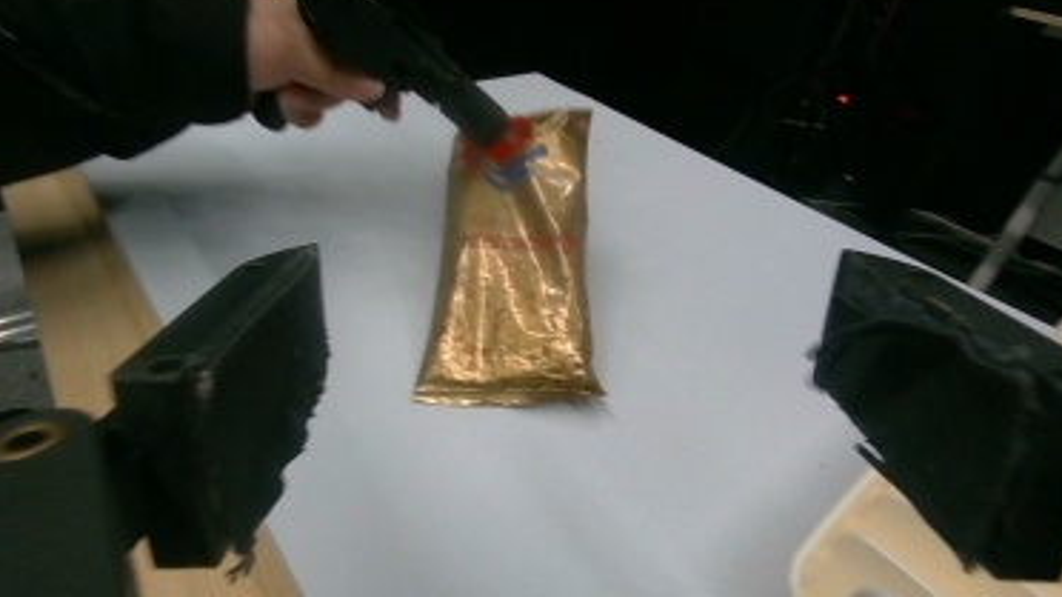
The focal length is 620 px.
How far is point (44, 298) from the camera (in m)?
0.362
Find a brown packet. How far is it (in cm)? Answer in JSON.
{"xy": [509, 344], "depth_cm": 31.9}
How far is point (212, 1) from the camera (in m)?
0.328
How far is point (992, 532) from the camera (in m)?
0.064
